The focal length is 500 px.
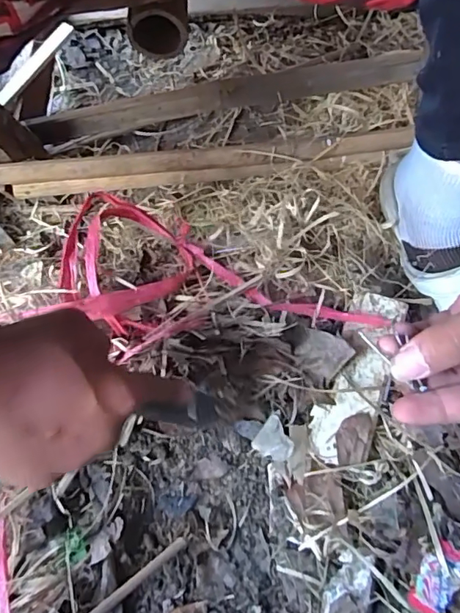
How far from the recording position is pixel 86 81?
2.126 ft

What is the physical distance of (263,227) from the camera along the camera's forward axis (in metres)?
0.44

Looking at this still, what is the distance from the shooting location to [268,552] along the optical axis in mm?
400

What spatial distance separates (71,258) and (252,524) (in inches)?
10.26

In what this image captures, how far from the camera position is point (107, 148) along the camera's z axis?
573mm

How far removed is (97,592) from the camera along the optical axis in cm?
37.7

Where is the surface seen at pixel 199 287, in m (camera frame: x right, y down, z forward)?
(-0.026, -0.017, 0.436)

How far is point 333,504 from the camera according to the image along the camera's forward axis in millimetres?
376

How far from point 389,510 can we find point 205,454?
15.0 centimetres

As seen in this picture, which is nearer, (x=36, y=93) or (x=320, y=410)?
(x=320, y=410)

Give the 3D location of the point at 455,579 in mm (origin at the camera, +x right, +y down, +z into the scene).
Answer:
(147, 177, 331)

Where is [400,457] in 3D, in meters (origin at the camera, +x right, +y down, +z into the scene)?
(0.133, 0.117, 0.390)

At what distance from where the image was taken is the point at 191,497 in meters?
0.41

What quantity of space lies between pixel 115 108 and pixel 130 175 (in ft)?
0.26

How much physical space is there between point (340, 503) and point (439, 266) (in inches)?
8.04

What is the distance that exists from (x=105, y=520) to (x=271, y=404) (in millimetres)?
154

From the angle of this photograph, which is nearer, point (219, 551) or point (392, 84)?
point (219, 551)

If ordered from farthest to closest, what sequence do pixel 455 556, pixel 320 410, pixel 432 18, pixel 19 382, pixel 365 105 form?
pixel 365 105 → pixel 320 410 → pixel 455 556 → pixel 19 382 → pixel 432 18

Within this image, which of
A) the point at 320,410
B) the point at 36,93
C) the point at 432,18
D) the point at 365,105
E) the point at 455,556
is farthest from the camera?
the point at 36,93

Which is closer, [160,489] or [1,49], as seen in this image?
[1,49]

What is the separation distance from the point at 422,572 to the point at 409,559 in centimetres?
1.1

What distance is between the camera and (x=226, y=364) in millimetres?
408

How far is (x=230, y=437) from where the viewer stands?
1.407 feet
